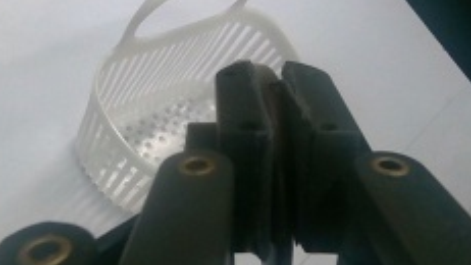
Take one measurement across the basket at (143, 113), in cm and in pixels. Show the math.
Actual size ≈ 14.1 cm
Edge pixels: (80, 164), (245, 5)
Size in the image = √((245 − 80)² + (164 − 5)²) = 229 px
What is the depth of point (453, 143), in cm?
49.5
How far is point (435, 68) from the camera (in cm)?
54.1
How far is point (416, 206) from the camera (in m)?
0.069
